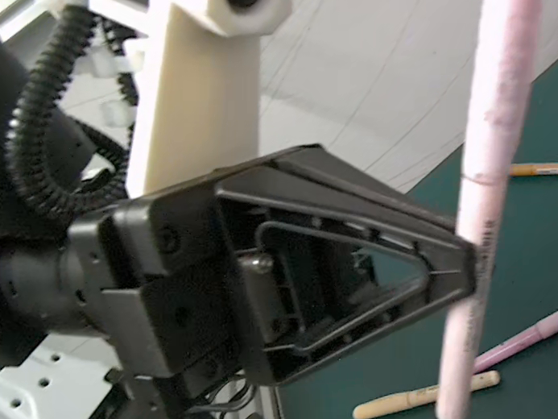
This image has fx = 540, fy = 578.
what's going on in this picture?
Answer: a black robot gripper is up close next to a pale pink pen, with a few more pens lying on a dark green surface behind it.
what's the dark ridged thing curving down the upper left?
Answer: a black corrugated cable tube
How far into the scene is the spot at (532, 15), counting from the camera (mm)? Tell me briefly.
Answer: The spot at (532, 15) is at a depth of 122 mm.
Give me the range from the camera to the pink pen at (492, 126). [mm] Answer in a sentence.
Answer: The pink pen at (492, 126) has a depth from the camera of 131 mm.
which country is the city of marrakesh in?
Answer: morocco
